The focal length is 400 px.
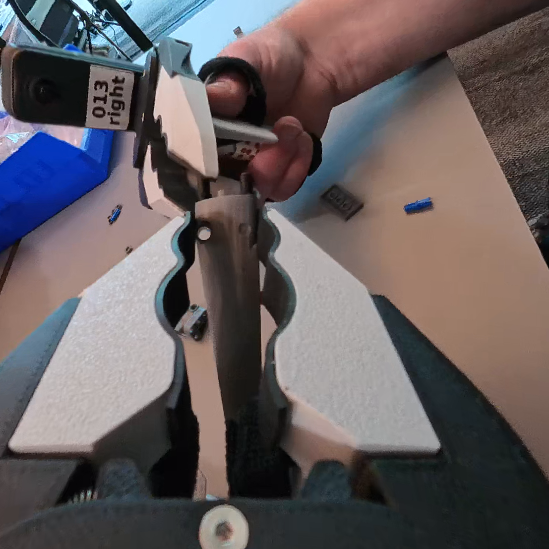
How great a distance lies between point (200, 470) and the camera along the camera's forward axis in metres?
0.253

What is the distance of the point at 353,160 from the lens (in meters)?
0.305

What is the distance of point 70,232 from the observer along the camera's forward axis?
1.604ft

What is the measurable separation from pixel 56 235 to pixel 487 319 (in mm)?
500

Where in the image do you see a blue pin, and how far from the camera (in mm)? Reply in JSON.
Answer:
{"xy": [417, 205], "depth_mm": 255}

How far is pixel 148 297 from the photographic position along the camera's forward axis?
9.0 centimetres

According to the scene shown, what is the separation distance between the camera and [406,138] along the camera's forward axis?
28.9 centimetres

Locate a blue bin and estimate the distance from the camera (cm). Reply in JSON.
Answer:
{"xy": [19, 192], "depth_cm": 48.2}

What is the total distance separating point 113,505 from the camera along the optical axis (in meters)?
0.051

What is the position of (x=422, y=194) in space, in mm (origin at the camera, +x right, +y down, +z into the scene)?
(91, -52, 264)

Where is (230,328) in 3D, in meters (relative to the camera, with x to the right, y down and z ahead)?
(-0.017, 0.018, 0.142)

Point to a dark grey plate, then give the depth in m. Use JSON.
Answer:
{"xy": [344, 208], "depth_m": 0.285}

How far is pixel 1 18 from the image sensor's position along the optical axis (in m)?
2.005

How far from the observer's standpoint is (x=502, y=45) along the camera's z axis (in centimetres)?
124.3

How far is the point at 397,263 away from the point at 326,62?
0.474ft
